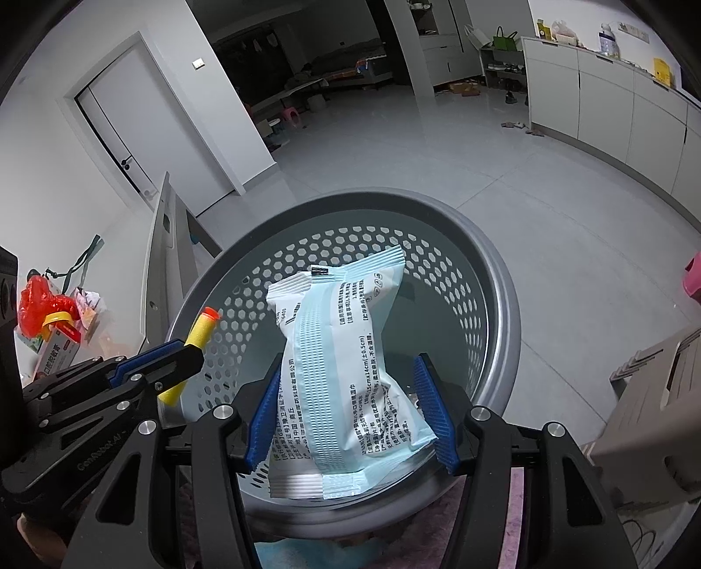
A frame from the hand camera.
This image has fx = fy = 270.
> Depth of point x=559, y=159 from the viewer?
1.22 m
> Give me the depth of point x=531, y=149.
1.36 m
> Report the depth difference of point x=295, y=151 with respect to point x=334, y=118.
-0.39 m
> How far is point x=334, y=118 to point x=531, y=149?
2.41 m
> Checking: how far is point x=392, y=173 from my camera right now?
1.59 m
